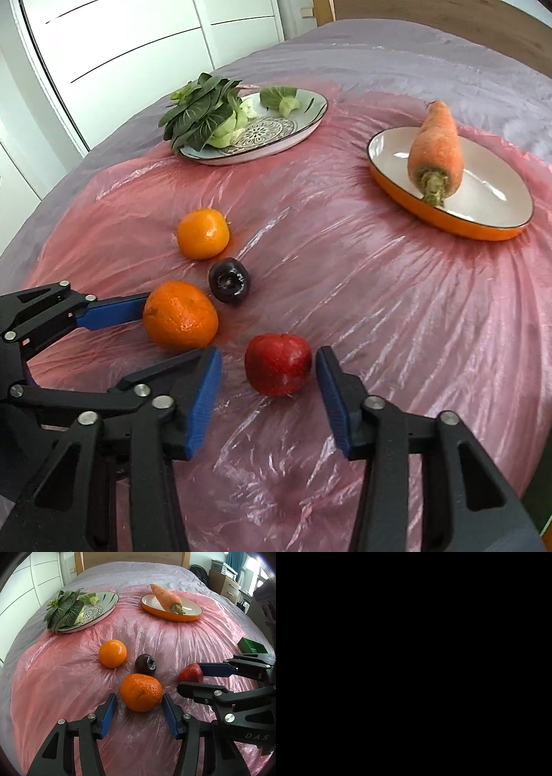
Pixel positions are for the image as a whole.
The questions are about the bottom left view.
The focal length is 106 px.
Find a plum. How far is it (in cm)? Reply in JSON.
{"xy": [145, 665], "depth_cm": 12.4}
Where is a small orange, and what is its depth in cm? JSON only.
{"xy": [112, 654], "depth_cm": 12.6}
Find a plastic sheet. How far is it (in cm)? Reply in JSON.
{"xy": [69, 672], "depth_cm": 12.0}
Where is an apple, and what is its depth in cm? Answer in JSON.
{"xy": [190, 675], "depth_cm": 11.1}
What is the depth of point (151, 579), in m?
0.439
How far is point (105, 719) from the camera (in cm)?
7.6
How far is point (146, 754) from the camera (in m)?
0.079
